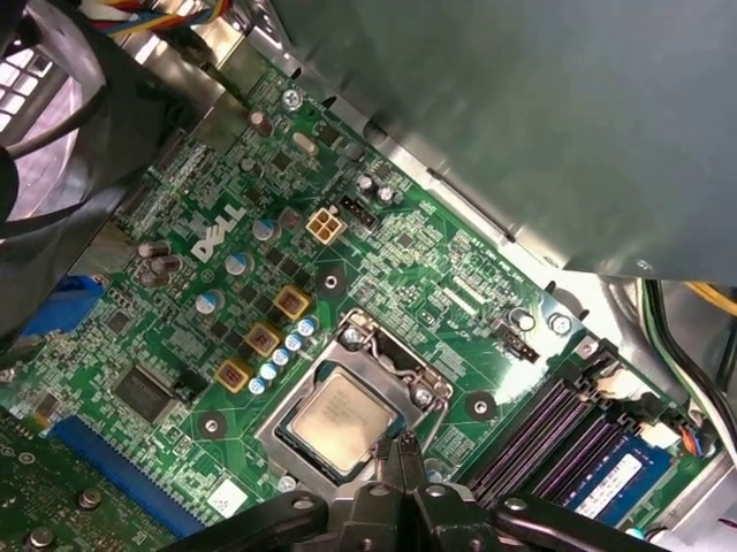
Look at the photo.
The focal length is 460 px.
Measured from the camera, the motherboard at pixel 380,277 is 173 mm away.
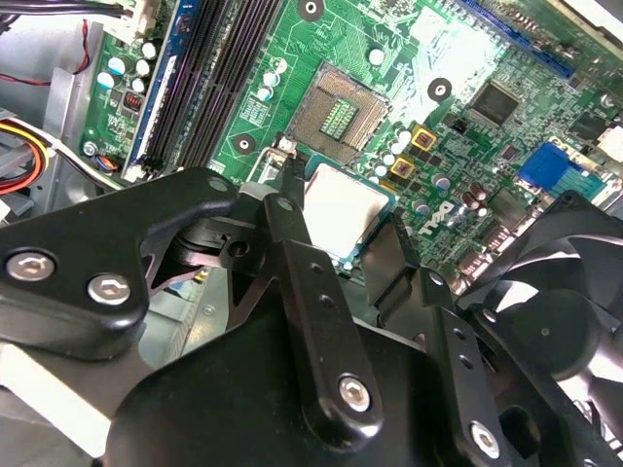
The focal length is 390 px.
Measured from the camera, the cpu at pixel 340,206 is 149 mm away.
